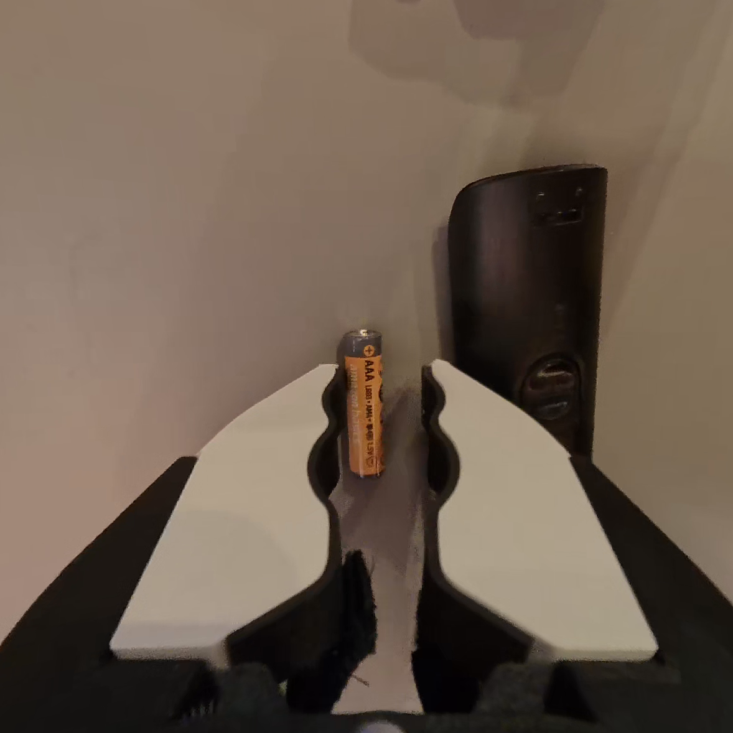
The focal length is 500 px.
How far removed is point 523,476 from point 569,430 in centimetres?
6.5

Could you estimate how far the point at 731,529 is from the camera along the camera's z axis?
0.656 feet

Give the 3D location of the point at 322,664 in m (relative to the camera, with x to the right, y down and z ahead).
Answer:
(-0.015, 0.108, 0.171)

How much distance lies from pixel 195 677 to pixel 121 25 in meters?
0.128

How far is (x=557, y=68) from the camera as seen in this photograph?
0.452 feet

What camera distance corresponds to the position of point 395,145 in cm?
13.4

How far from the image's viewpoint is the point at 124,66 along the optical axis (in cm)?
11.8

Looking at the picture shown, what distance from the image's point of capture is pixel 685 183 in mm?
154

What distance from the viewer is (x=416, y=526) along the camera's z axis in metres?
0.166

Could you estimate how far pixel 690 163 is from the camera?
0.153 m

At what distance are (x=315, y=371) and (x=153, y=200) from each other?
0.184 ft

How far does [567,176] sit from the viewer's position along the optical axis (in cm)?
12.1

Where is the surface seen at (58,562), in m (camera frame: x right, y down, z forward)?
(-0.088, 0.057, 0.143)

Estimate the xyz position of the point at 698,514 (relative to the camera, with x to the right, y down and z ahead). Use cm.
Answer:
(13.5, 6.1, 19.4)

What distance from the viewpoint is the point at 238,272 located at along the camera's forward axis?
13.4 centimetres
